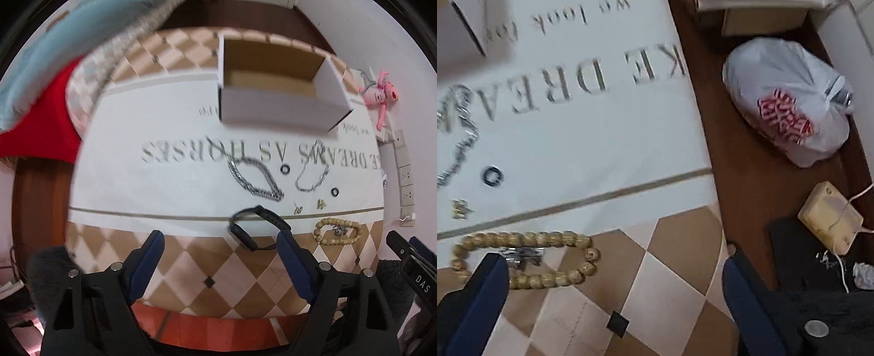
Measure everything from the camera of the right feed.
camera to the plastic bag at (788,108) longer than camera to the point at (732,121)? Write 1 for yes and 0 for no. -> 0
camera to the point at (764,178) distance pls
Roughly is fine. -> 72 cm
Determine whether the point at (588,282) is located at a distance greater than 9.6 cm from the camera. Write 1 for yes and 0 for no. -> 1
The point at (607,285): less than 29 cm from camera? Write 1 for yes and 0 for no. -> 1
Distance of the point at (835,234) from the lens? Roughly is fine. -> 61 cm
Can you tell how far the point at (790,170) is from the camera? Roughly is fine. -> 73 cm
